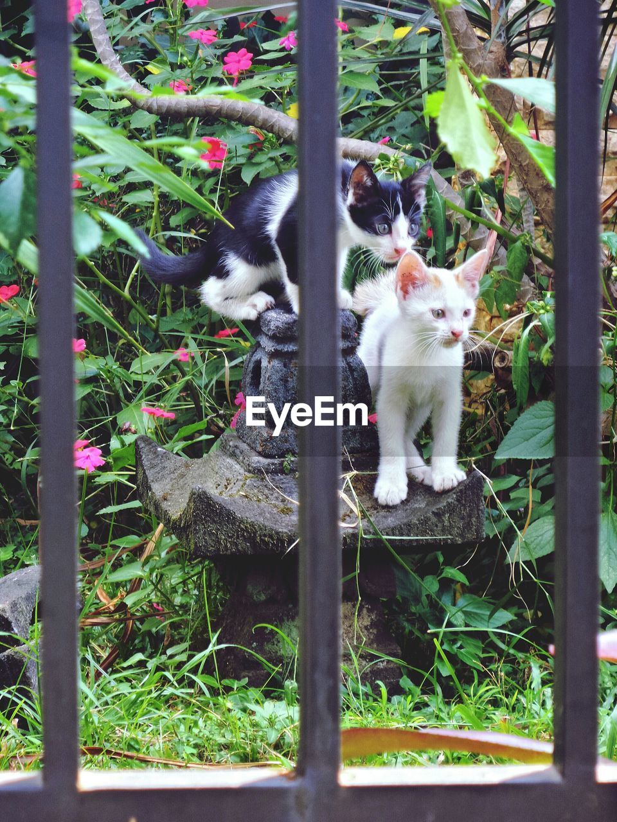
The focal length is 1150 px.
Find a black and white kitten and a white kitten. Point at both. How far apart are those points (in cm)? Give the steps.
Black and white kitten: at (278, 239), depth: about 117.3 cm
White kitten: at (418, 367), depth: about 107.4 cm
Gap in the image plane: about 18.9 cm
Depth gap = 117.3 - 107.4 = 9.9 cm
Distance = sqrt(gap in the image plane^2 + depth gap^2) = sqrt(18.9^2 + 9.9^2) = 21.3 cm
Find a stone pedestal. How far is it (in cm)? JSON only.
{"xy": [264, 519], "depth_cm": 101.3}
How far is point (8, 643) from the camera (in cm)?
107.8
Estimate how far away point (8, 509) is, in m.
1.570
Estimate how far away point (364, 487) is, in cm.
108.0
